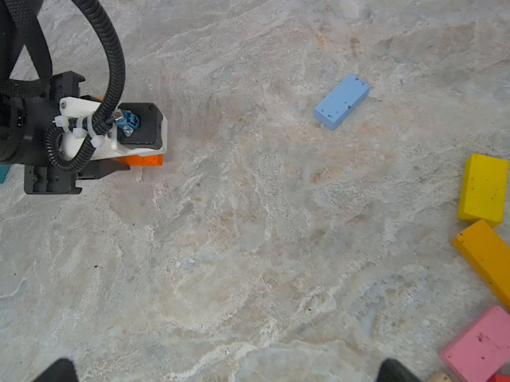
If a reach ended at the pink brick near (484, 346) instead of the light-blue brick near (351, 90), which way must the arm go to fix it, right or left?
Left

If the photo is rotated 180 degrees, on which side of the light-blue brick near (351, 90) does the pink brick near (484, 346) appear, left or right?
Left

